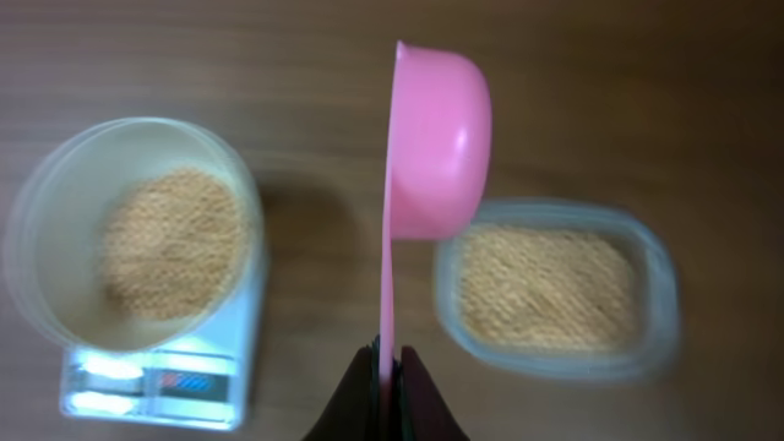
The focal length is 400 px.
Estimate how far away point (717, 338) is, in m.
0.343
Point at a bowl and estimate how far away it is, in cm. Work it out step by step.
Pixel: (129, 151)
Opposite edges: (132, 118), (132, 350)
Size in pixels = 350 - 118 = 232 px
Actual size ≈ 16.8 cm
Distance = focal length · actual size / size in pixels = 400 · 16.8 / 232 = 29.0 cm
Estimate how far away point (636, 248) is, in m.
0.301
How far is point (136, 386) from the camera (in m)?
0.335
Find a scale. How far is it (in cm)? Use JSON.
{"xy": [178, 385], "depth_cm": 33.3}
